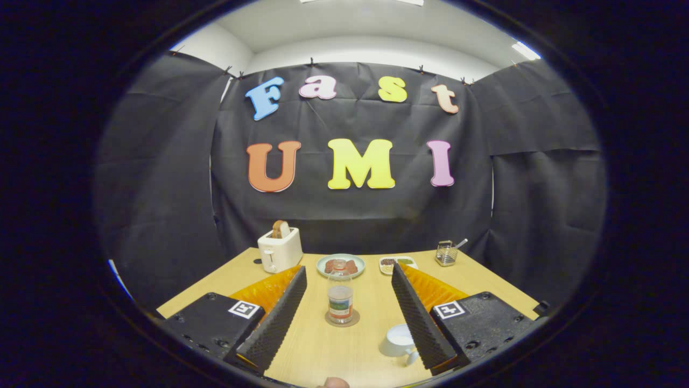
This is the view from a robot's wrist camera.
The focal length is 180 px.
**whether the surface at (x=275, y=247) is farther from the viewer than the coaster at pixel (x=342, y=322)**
Yes.

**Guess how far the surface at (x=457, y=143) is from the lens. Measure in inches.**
35.5 in.

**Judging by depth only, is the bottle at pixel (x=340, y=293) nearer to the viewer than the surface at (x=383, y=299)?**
Yes.

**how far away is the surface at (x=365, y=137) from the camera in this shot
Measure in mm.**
910 mm.

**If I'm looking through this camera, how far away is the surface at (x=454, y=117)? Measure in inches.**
35.4 in.

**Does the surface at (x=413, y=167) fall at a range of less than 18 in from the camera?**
No.

